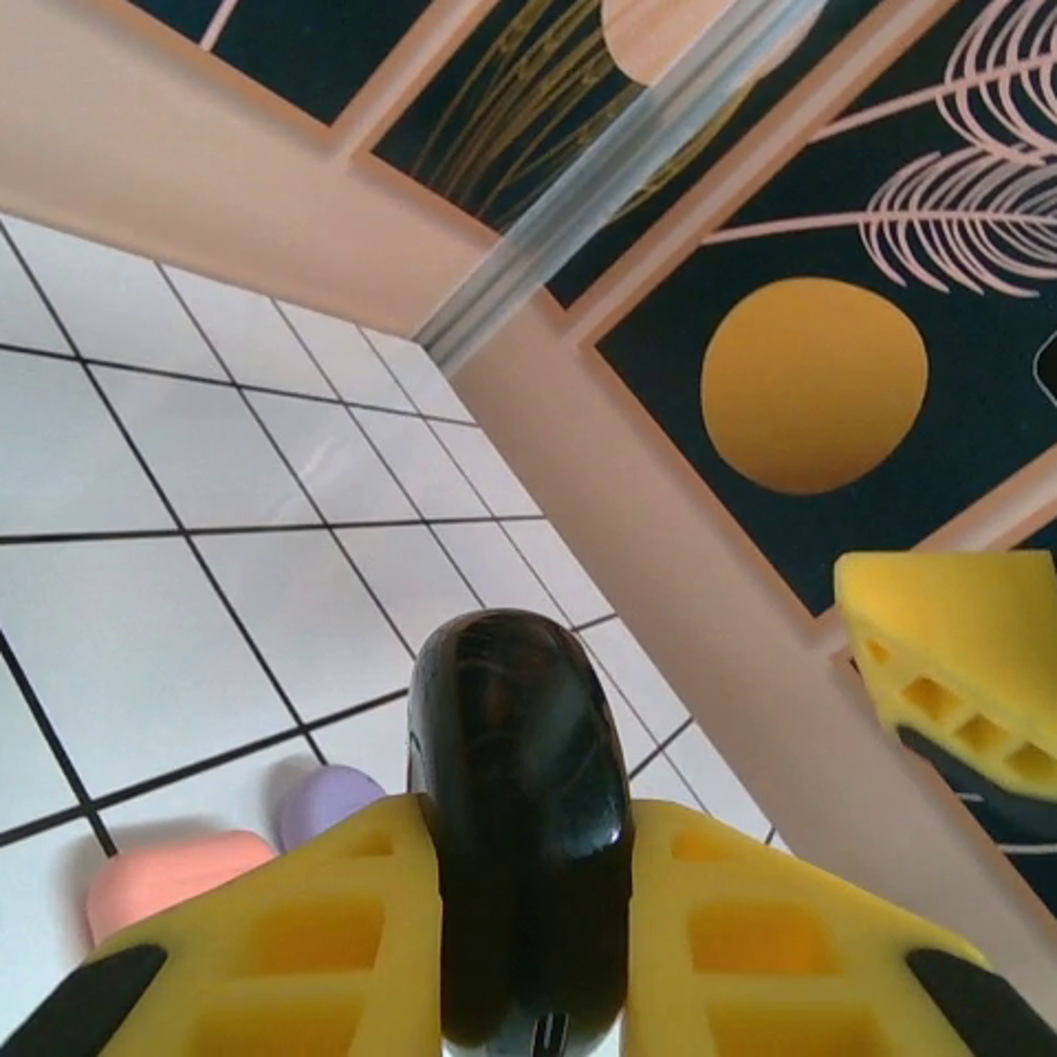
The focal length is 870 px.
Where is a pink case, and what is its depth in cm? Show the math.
Pixel: (142, 881)
Edge pixels: (85, 910), (246, 832)
Size in the image = sqrt((246 - 85)^2 + (910 - 832)^2) = 179 px
Physical size: about 4.9 cm
Distance from the camera = focal length * physical size / size in the image = 870 * 4.9 / 179 = 23.8 cm
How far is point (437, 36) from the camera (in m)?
0.543
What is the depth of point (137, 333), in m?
0.445
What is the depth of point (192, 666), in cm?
32.6
